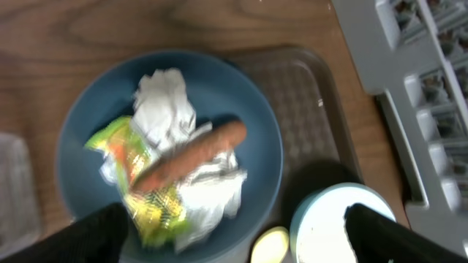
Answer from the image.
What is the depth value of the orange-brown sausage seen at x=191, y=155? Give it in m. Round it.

0.23 meters from the camera.

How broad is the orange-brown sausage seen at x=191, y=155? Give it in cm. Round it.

About 2 centimeters.

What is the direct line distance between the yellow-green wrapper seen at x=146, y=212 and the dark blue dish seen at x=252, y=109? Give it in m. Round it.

Around 0.14 meters, point to point.

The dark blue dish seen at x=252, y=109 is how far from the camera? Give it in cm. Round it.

Approximately 25 centimeters.

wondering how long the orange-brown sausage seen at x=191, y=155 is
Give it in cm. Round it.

I'd put the orange-brown sausage seen at x=191, y=155 at 12 centimeters.

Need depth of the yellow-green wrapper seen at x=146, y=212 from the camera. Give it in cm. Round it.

About 22 centimeters.

